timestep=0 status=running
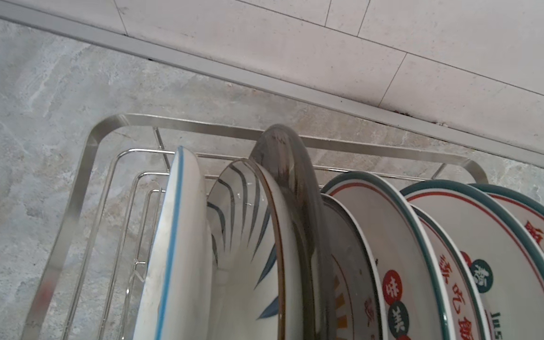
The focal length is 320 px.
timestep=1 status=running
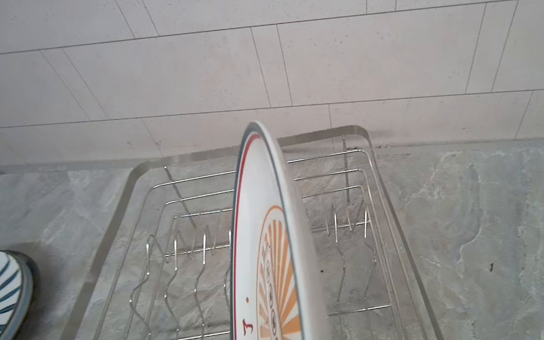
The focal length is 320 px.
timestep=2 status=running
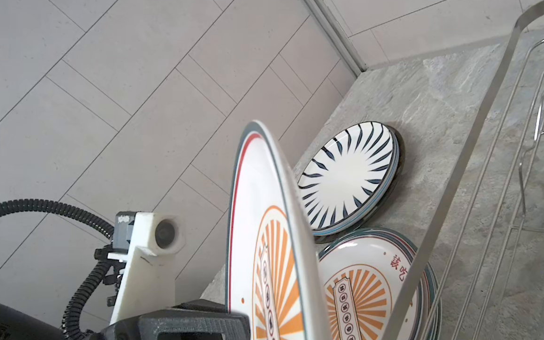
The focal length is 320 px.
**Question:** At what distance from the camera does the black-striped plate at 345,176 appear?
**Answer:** roughly 19.6 inches

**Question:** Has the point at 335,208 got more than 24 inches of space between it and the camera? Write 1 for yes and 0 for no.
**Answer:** 0

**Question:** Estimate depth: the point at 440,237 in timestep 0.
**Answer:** roughly 6.2 inches

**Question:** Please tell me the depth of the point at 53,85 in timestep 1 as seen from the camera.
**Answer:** roughly 23.5 inches

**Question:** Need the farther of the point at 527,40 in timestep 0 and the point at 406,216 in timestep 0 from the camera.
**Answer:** the point at 527,40 in timestep 0

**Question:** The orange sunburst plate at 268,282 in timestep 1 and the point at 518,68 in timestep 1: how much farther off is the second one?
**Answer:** roughly 9.6 inches

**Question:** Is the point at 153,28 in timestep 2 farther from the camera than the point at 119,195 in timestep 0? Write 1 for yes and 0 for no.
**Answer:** 1

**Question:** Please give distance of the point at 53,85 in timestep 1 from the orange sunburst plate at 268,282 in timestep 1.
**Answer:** roughly 23.0 inches

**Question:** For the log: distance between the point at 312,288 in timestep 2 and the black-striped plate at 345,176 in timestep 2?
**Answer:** roughly 17.4 inches

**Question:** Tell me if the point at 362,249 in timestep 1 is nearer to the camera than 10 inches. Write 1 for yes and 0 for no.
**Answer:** 0

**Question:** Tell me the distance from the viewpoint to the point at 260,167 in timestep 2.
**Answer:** roughly 6.4 inches

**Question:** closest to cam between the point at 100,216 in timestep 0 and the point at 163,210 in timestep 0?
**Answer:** the point at 163,210 in timestep 0

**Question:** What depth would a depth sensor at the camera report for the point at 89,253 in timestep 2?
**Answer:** roughly 25.7 inches

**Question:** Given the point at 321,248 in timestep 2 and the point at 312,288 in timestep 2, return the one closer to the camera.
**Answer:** the point at 312,288 in timestep 2

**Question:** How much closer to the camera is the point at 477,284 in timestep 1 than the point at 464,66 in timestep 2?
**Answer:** 6.4 inches

